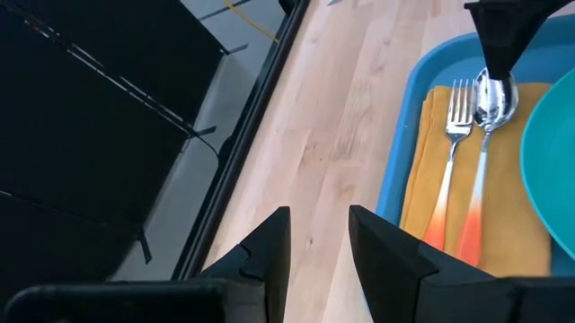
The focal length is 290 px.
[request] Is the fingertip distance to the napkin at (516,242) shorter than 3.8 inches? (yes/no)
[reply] no
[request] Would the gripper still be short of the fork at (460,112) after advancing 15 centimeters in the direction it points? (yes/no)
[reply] yes
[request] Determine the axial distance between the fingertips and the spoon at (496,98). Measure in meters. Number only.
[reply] 0.189
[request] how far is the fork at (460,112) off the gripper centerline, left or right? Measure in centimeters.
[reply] right by 17.3
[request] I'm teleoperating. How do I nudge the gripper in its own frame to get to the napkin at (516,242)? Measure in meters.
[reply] right by 0.172, down by 0.084 and forward by 0.101
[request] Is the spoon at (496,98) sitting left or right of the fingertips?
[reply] right
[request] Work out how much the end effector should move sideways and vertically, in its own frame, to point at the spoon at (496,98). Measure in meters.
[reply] right by 0.190 and up by 0.020
